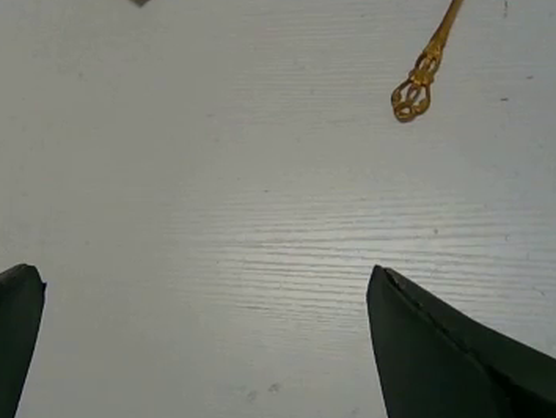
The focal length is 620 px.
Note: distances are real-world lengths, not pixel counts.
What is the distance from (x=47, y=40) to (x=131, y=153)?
0.496 ft

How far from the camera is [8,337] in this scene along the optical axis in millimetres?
124

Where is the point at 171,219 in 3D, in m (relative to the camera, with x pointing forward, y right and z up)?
(0.436, -0.076, -0.007)

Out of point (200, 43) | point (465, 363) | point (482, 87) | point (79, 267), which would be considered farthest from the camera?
point (200, 43)

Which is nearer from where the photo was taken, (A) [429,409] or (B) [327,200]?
(A) [429,409]

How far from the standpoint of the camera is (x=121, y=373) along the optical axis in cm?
40.9

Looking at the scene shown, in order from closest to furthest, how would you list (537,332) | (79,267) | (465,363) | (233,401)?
(465,363), (537,332), (233,401), (79,267)

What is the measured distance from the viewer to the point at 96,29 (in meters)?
0.514

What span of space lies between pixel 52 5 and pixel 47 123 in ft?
0.396

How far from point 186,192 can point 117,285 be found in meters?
0.082

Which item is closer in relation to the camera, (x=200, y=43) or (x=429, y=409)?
(x=429, y=409)

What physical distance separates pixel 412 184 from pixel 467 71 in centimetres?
8.7

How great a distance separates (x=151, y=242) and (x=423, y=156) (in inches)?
7.67

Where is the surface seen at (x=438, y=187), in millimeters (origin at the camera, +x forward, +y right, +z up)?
(397, 101, 13)

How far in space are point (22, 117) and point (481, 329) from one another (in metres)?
0.478

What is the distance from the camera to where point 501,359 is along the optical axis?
9.2 centimetres

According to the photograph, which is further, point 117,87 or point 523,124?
point 117,87

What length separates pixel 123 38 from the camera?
1.648ft

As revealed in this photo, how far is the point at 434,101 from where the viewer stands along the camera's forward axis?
417 mm

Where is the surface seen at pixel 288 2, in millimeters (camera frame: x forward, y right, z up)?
(472, 7, 158)

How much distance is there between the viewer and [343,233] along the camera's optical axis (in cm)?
40.2

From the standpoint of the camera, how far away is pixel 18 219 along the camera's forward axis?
470mm

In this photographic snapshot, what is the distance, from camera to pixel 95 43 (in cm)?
50.9
